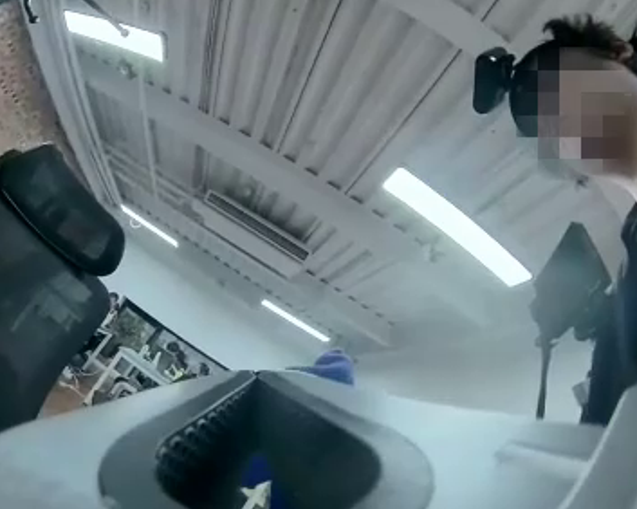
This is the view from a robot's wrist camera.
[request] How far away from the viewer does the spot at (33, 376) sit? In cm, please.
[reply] About 35.6 cm
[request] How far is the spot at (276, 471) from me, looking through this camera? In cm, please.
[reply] About 9.2 cm
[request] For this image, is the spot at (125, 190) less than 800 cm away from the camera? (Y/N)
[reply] Y
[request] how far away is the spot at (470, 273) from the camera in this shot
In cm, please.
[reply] About 257.0 cm
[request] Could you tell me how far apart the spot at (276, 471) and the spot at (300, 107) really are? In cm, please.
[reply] About 224.9 cm
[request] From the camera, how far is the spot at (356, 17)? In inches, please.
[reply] About 52.6 in
